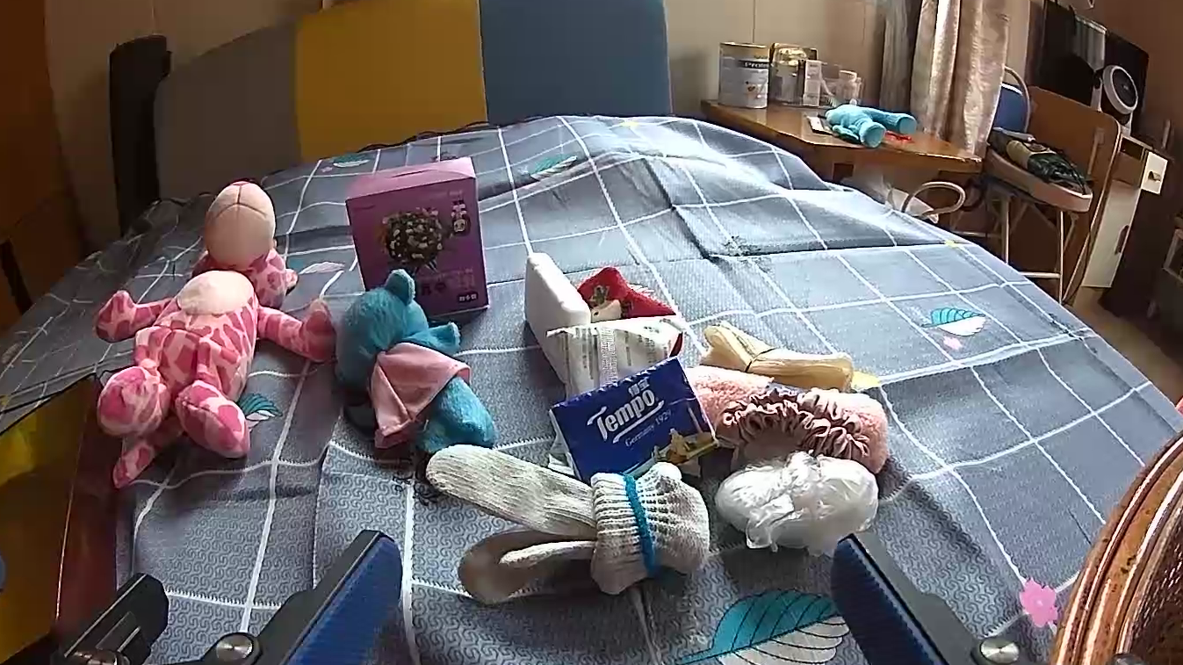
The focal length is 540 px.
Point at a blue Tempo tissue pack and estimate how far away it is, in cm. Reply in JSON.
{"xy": [643, 418], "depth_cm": 27.3}
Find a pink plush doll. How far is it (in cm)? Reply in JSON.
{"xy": [194, 346], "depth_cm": 28.6}
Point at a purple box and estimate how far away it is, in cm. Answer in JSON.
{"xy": [414, 220], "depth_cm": 37.8}
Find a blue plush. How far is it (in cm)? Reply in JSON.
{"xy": [385, 319], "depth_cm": 32.5}
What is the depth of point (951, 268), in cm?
52.6
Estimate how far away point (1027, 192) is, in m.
1.222
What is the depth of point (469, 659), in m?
0.193
